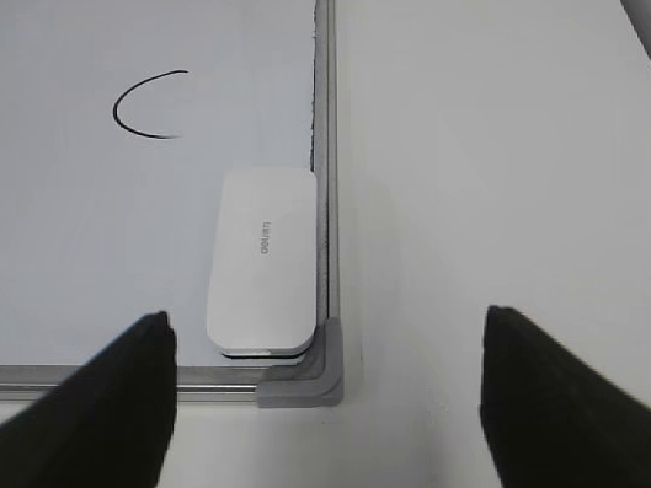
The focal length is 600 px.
### Compare the depth of the point at (96, 334) and the point at (23, 425). Which is farther?
The point at (96, 334)

### How far does the point at (567, 322) lie from the point of view of this shot?
Approx. 367 mm

### The point at (524, 95) — depth?
Approx. 485 mm

